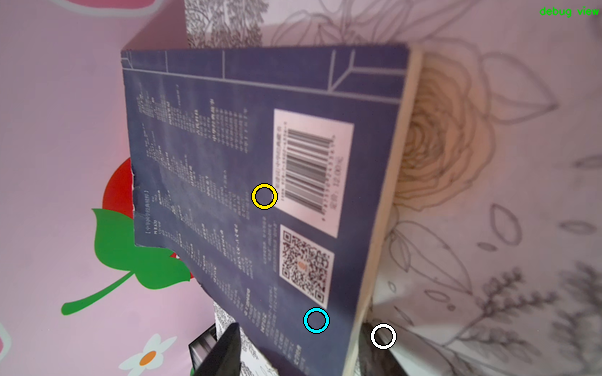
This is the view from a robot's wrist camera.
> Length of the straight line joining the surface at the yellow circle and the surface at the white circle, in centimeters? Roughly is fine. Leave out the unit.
7
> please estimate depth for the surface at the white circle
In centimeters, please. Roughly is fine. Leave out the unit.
9
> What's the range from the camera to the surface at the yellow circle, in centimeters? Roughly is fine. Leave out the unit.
9
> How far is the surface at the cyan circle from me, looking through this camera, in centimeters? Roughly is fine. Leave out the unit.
9
